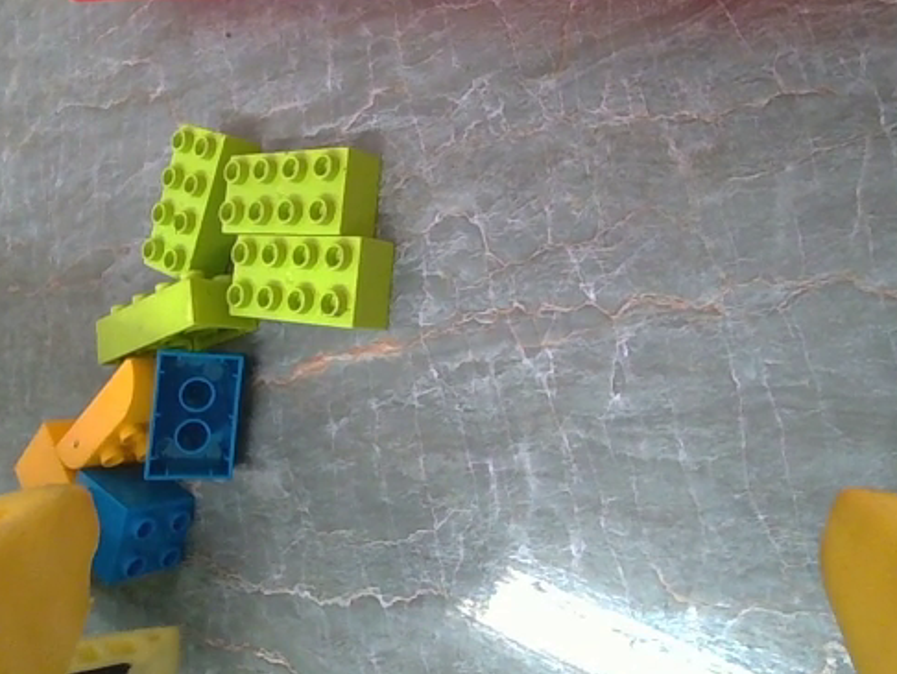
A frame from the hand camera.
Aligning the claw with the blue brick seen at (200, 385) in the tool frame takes 10.1 cm left and 9.6 cm down.
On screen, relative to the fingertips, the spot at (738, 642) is lower.
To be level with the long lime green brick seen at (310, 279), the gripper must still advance 15.7 cm.
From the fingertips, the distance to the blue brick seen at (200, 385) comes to 21.2 cm.
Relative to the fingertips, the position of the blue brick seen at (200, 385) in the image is higher.
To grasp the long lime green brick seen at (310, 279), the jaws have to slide left.
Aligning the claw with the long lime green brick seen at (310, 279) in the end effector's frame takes 5.3 cm left and 4.9 cm down.
